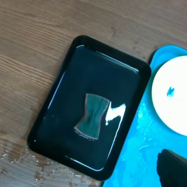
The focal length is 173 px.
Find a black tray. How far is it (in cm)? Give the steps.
Position in the image: (63, 106)
Edge pixels: (65, 165), (117, 50)
Size in the image = √((117 - 65)² + (165 - 50)²) = 126 px
Physical size ≈ 27.9 cm
Depth = focal length · physical size / size in the image = 173 · 27.9 / 126 = 38.3 cm
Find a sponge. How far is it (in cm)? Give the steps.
Position in the image: (90, 115)
Edge pixels: (85, 136), (98, 95)
Size in the image = √((98 - 85)² + (136 - 95)²) = 43 px
Physical size ≈ 9.6 cm
Depth = focal length · physical size / size in the image = 173 · 9.6 / 43 = 38.6 cm
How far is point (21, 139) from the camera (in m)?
0.383
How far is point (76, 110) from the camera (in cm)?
39.3
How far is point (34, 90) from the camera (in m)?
0.398
